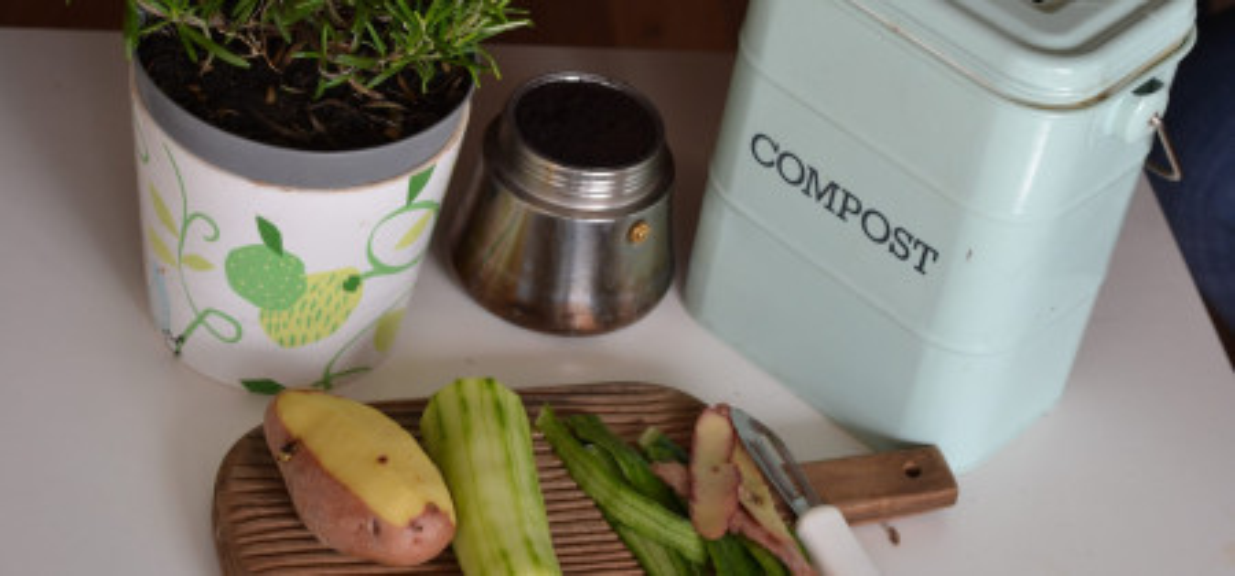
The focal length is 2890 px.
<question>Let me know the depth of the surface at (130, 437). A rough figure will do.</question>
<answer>1.3 meters</answer>
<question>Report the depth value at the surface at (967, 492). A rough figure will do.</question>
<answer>1.3 meters</answer>
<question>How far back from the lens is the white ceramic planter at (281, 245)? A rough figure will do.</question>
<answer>1.2 meters</answer>
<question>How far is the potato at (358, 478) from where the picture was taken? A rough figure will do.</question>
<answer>1.2 meters</answer>
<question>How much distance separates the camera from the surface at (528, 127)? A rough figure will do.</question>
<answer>1.3 meters</answer>
